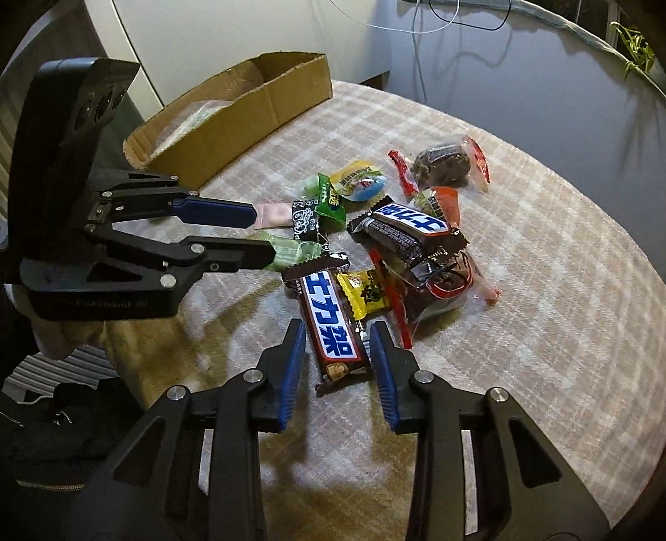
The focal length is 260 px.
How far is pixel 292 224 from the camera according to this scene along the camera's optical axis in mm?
191

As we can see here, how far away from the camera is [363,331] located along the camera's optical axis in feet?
0.426

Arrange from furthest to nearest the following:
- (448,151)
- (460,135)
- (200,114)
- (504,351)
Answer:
(200,114) > (460,135) > (448,151) > (504,351)

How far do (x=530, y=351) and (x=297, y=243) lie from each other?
6.89 inches

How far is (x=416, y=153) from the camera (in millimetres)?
216

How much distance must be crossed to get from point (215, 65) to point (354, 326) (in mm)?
471

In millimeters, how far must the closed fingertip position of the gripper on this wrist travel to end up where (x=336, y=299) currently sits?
20

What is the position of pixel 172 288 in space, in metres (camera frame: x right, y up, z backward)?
(-0.065, -0.010, -0.088)

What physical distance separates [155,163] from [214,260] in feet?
0.480

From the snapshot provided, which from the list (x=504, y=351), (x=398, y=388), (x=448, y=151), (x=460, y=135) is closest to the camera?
(x=398, y=388)

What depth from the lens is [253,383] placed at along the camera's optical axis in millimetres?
72

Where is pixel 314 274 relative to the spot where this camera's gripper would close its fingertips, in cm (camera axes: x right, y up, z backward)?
(-1.3, 3.1, -2.0)

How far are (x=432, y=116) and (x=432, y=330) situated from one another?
240 millimetres

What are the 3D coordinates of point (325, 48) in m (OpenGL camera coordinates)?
(-0.022, 0.494, -0.433)

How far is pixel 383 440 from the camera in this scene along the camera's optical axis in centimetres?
11.4

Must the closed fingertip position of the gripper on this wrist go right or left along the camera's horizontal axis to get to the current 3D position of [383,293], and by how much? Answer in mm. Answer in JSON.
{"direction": "right", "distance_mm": 26}

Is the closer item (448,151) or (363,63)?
(448,151)

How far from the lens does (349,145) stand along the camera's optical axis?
0.233 metres

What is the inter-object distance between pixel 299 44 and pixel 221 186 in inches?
16.25

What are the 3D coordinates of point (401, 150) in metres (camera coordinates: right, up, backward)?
(0.062, 0.108, -0.221)

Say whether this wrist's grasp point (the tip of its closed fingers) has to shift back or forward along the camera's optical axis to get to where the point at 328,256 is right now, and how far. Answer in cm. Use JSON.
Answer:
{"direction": "forward", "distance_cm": 2.9}

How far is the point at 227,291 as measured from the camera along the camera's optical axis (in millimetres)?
171

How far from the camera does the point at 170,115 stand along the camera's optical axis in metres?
0.274

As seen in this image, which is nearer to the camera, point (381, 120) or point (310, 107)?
point (381, 120)

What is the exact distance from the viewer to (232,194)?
221 millimetres

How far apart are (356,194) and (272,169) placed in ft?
0.323

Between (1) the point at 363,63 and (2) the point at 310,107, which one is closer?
(2) the point at 310,107
